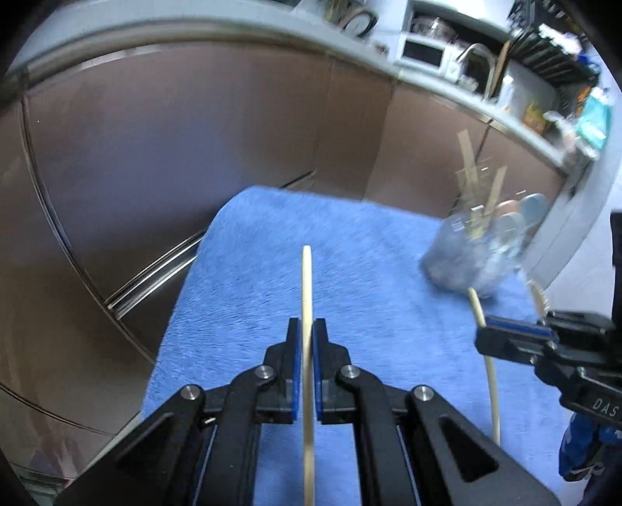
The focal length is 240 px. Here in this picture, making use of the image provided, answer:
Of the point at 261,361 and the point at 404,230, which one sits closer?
the point at 261,361

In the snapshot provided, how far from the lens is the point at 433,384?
0.685ft

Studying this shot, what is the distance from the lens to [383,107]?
0.805m

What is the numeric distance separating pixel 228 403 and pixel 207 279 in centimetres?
22.9

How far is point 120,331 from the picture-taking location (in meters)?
0.282

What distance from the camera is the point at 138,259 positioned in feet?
0.907

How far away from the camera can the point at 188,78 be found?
19.5 cm

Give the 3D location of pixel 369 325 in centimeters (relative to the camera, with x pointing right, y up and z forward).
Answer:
(6.9, -7.1, 25.7)

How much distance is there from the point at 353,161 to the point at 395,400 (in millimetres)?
888

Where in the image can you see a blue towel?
(369, 280)

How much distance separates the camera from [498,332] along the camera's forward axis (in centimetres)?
10.2

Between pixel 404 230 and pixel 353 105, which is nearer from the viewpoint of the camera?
pixel 404 230

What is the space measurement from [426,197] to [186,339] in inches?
44.58

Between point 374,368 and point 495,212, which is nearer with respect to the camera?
point 374,368

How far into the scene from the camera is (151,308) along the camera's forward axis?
327 mm

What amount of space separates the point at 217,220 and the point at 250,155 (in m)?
0.131

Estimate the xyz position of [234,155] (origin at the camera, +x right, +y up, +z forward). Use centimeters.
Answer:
(-12.0, 17.2, 34.7)

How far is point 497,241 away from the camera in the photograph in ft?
0.821
